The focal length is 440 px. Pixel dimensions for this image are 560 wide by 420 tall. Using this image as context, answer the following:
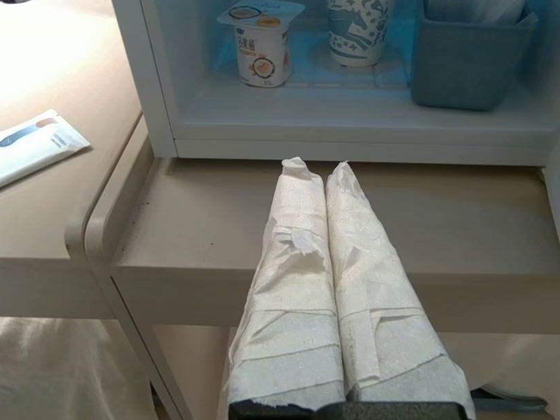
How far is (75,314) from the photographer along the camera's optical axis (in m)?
0.427

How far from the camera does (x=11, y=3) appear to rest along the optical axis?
78.8cm

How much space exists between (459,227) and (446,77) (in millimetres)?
123

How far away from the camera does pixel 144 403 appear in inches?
28.07

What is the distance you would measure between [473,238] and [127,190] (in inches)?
11.32

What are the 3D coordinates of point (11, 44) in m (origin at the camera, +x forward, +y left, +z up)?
(0.662, 0.396, 0.244)

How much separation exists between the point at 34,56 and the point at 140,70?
0.367 m

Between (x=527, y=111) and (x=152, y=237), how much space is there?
0.336 metres

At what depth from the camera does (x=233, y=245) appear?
358mm

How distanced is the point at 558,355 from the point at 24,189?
0.673 meters

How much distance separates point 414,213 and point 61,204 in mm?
308

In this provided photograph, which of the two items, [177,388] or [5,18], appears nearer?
[177,388]

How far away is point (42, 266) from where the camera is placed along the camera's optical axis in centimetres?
36.1

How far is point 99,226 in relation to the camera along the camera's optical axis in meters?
0.342

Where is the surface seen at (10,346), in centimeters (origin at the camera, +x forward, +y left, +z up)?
(68.0, 41.3, -20.9)

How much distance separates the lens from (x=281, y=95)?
412mm

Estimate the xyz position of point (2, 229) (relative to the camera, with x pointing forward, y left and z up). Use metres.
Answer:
(0.377, 0.235, -0.016)

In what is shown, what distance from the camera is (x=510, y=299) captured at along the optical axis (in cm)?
35.1

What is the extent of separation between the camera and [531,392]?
678 mm

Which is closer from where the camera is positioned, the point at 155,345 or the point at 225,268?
the point at 225,268

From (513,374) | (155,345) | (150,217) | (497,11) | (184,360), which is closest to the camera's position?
(497,11)

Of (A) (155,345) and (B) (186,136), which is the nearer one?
(B) (186,136)

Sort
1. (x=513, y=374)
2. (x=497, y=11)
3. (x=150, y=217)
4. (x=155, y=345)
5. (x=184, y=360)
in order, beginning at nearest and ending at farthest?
1. (x=497, y=11)
2. (x=150, y=217)
3. (x=155, y=345)
4. (x=184, y=360)
5. (x=513, y=374)
